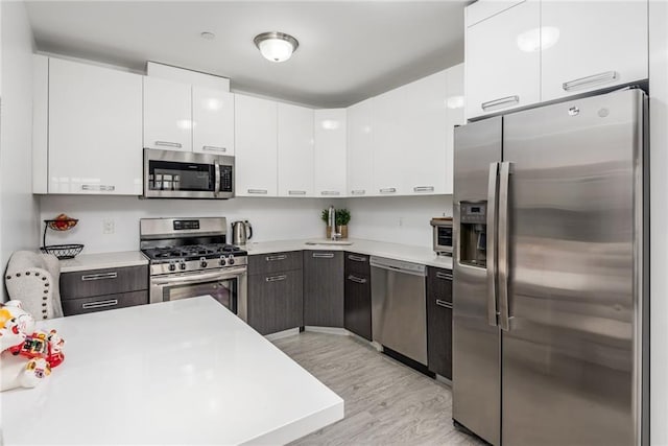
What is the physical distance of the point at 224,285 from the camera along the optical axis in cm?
308

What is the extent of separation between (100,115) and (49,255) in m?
1.14

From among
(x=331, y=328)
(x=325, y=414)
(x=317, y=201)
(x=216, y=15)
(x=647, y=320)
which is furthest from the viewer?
(x=317, y=201)

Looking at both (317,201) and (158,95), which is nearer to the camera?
(158,95)

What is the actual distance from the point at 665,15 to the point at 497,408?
1866mm

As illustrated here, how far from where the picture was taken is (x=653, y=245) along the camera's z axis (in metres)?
1.43

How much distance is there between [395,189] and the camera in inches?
126

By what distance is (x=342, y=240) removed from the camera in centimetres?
390

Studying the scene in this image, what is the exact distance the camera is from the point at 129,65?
308 centimetres

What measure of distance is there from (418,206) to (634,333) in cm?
219

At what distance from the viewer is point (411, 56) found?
9.54 feet

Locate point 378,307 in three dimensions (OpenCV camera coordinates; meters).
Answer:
(0.38, 0.72, 3.04)

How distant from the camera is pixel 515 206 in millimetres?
1697

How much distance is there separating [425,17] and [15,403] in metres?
2.64

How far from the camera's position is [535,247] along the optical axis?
1.62m

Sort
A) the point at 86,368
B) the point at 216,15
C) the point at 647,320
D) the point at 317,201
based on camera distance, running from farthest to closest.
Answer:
1. the point at 317,201
2. the point at 216,15
3. the point at 647,320
4. the point at 86,368

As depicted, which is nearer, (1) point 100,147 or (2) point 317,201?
(1) point 100,147

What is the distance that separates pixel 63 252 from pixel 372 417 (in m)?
2.57

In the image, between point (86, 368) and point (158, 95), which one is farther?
point (158, 95)

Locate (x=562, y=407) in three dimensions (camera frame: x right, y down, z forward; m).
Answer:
(1.00, 0.81, 1.56)

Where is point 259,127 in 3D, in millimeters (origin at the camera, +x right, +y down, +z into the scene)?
(-727, -926, 3457)

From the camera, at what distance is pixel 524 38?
5.87ft

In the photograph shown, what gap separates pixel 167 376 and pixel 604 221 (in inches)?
64.9
